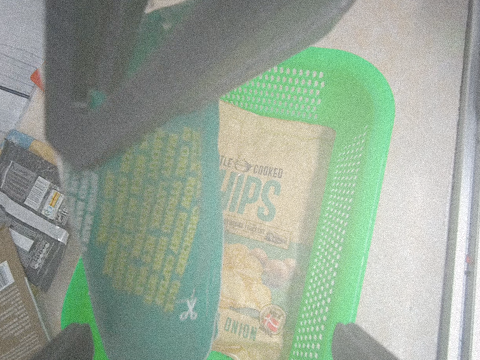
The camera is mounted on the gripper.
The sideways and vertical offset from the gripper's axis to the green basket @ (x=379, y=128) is 17cm to the right and 2cm up.
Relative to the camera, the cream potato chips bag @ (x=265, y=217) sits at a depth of 32cm.
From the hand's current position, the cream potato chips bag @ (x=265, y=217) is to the right.
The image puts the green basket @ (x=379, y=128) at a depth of 24cm.
